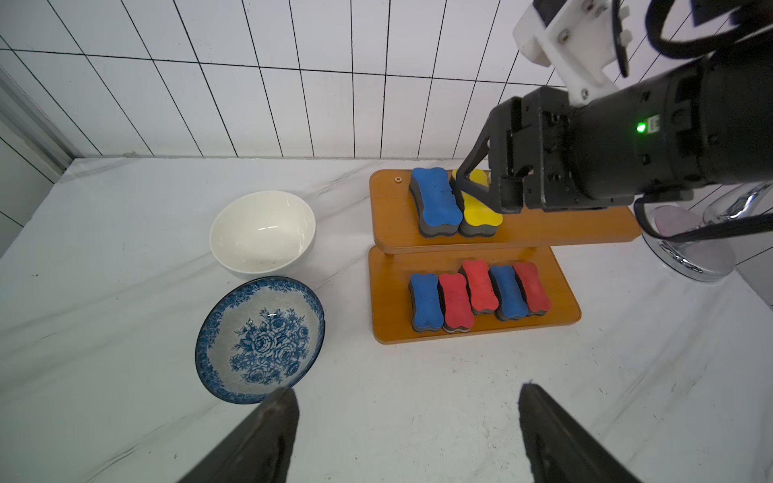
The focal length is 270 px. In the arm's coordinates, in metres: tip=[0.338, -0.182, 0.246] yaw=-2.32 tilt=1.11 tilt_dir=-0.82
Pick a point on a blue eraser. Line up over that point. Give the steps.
Blue eraser: pixel (425, 297)
Going straight down, the gripper lands at: (365, 435)
Error right in the image ≈ 0.064 m
Error up in the image ≈ 0.135 m
Image right, in the arm's axes = (cos(yaw), sin(yaw)) = (cos(-2.32), sin(-2.32)) = (-0.681, -0.732)
Image up, in the arm's axes = (-sin(yaw), cos(yaw)) = (0.732, -0.681)
Move = error right * image right + error up * image up = 0.064 * (-0.681, -0.732) + 0.135 * (0.732, -0.681) = (0.055, -0.139) m
New position = tip + move = (0.338, -0.182) + (0.055, -0.139) = (0.393, -0.321) m
Distance to move = sqrt(0.055^2 + (-0.139)^2) = 0.149 m
Already lined up (within 0.02 m)? 0.149 >= 0.02, so no
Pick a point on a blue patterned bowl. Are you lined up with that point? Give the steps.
Blue patterned bowl: pixel (261, 334)
Going straight down, the gripper lands at: (365, 435)
Error right in the image ≈ -0.125 m
Error up in the image ≈ 0.089 m
Image right, in the arm's axes = (cos(yaw), sin(yaw)) = (cos(-2.32), sin(-2.32)) = (-0.681, -0.732)
Image up, in the arm's axes = (-sin(yaw), cos(yaw)) = (0.732, -0.681)
Move = error right * image right + error up * image up = -0.125 * (-0.681, -0.732) + 0.089 * (0.732, -0.681) = (0.150, 0.031) m
New position = tip + move = (0.338, -0.182) + (0.150, 0.031) = (0.488, -0.151) m
Distance to move = sqrt(0.150^2 + 0.031^2) = 0.153 m
Lined up (within 0.02 m)? 0.153 >= 0.02, so no
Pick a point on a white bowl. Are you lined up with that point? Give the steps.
White bowl: pixel (261, 234)
Going straight down, the gripper lands at: (365, 435)
Error right in the image ≈ -0.160 m
Error up in the image ≈ 0.216 m
Image right, in the arm's axes = (cos(yaw), sin(yaw)) = (cos(-2.32), sin(-2.32)) = (-0.681, -0.732)
Image up, in the arm's axes = (-sin(yaw), cos(yaw)) = (0.732, -0.681)
Move = error right * image right + error up * image up = -0.160 * (-0.681, -0.732) + 0.216 * (0.732, -0.681) = (0.267, -0.030) m
New position = tip + move = (0.338, -0.182) + (0.267, -0.030) = (0.605, -0.212) m
Distance to move = sqrt(0.267^2 + (-0.030)^2) = 0.269 m
Lined up (within 0.02 m)? 0.269 >= 0.02, so no
